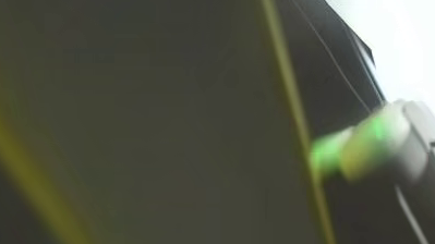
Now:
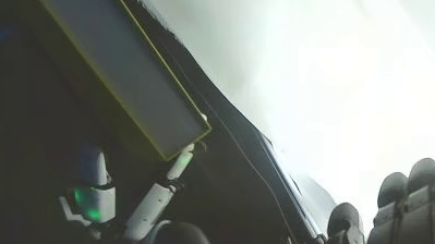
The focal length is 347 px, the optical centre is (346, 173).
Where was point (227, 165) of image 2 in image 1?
[322, 89]
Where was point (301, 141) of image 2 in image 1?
[413, 59]
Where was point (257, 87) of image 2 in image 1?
out of view
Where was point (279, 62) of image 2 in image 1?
out of view
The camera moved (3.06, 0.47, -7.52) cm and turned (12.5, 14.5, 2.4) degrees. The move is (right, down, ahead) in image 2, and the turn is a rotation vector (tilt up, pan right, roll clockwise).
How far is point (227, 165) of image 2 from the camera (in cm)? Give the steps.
In image 1: (322, 89)
Lens distortion: small
Without the rotation = (322, 89) rotated by (-12.5, -14.5, -2.4) degrees = (230, 167)
Parallax in x = 230 - 227 = 3 px, too small to triangulate
Depth ≈ 50.7 cm
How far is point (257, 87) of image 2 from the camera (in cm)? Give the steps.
In image 1: out of view, so can't triangulate
Depth ≈ 40.7 cm
